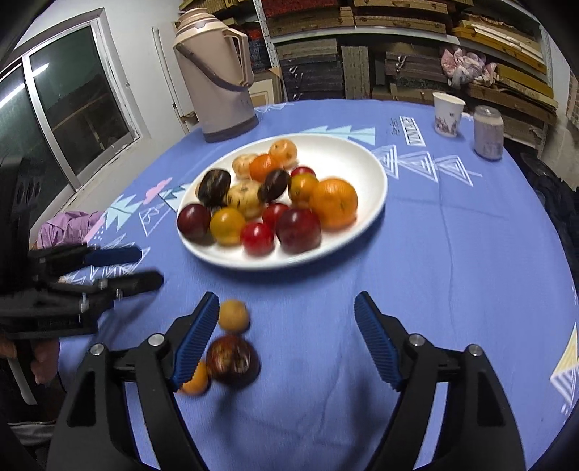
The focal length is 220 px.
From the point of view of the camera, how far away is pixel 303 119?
1.596ft

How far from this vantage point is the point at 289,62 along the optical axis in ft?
3.575

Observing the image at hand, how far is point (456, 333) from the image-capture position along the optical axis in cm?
12.7

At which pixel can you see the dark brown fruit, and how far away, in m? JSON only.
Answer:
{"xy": [231, 358], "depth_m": 0.139}

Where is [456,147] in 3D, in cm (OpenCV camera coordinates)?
(32.2, -17.2, 30.1)

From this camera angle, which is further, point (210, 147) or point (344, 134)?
point (210, 147)

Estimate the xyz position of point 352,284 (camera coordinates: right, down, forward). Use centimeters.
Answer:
(5.7, 3.9, 18.3)

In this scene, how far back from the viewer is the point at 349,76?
1048 mm

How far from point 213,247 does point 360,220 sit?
0.155 metres

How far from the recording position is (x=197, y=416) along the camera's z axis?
0.125 m

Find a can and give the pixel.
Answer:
(488, 132)

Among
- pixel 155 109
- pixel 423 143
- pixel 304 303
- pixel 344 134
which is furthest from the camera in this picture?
pixel 155 109

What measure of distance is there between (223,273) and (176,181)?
0.942ft

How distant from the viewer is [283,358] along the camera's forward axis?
152 millimetres

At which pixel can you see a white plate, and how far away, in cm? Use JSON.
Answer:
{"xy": [362, 159], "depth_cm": 26.7}

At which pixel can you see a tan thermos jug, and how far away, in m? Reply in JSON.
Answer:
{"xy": [220, 72], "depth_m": 0.390}

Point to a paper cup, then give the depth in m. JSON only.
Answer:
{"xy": [448, 114], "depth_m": 0.296}

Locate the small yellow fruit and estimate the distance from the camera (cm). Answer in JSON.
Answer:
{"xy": [233, 315], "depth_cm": 16.3}

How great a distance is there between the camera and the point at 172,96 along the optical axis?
1.197m

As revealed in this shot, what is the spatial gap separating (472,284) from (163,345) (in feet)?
0.759

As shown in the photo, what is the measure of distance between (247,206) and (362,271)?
0.134 m

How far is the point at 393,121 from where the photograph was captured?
40.5 cm

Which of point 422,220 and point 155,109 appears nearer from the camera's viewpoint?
point 422,220
